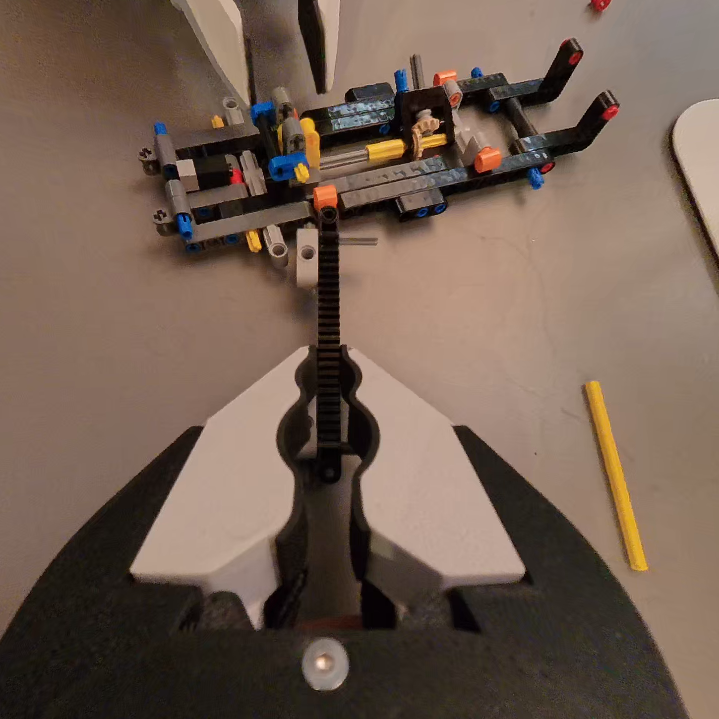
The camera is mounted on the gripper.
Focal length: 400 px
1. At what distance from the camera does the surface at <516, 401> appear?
about 16.7 cm
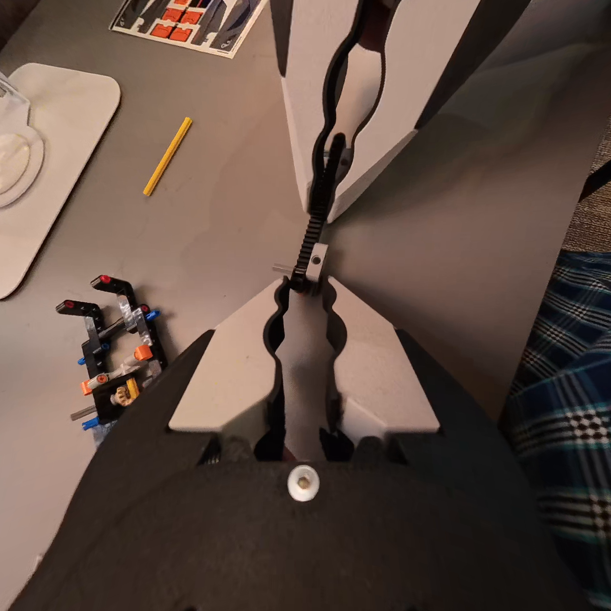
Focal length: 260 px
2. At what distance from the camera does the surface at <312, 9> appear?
about 9.6 cm
